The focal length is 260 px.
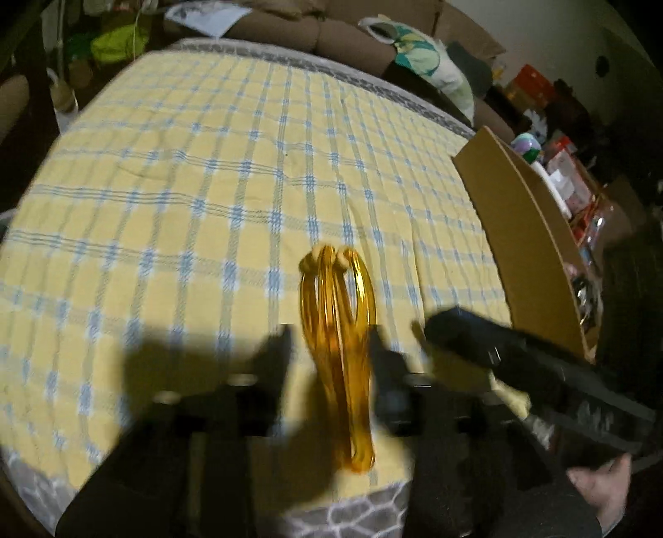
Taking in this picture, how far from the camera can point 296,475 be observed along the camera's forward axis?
0.357 feet

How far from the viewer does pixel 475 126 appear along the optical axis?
3.283 feet

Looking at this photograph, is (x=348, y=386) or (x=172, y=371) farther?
(x=348, y=386)

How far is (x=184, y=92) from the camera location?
0.685ft

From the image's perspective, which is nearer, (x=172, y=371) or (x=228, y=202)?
(x=172, y=371)

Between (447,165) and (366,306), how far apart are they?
316 millimetres

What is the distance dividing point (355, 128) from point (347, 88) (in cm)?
13.3

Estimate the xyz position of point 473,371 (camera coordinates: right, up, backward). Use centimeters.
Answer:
(13.1, -9.5, -19.3)

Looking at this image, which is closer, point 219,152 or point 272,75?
point 219,152

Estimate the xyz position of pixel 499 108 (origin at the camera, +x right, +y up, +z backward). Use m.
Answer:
(1.089, 1.018, -1.136)

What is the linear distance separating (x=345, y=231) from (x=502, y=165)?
26.1cm

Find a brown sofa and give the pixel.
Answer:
[314,34]

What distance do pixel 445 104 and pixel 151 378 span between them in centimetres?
123.9

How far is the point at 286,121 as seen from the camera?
0.240 metres

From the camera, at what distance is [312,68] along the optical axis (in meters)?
0.352

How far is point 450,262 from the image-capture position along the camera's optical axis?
0.244 m

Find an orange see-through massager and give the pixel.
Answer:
(338, 330)

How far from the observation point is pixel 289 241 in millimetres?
177

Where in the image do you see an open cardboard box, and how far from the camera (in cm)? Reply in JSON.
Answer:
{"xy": [519, 231], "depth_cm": 25.1}

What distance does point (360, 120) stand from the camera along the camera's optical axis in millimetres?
307
